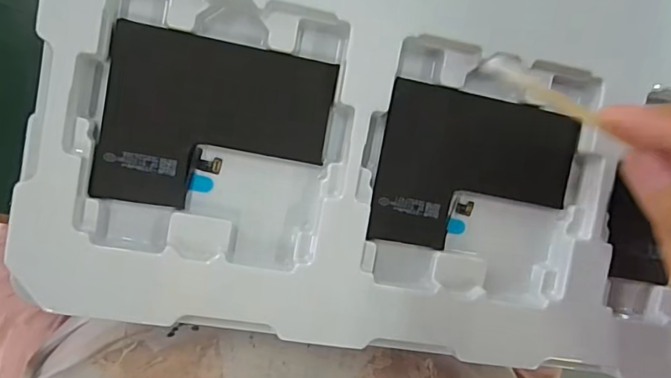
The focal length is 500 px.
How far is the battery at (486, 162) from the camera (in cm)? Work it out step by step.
Opposite edges: (378, 158), (565, 193)
Real size ≈ 7.4 cm
Size in pixels = sqrt((565 - 378)^2 + (193 - 158)^2) = 190 px
Depth = focal length * real size / size in pixels = 500 * 7.4 / 190 = 19.5 cm
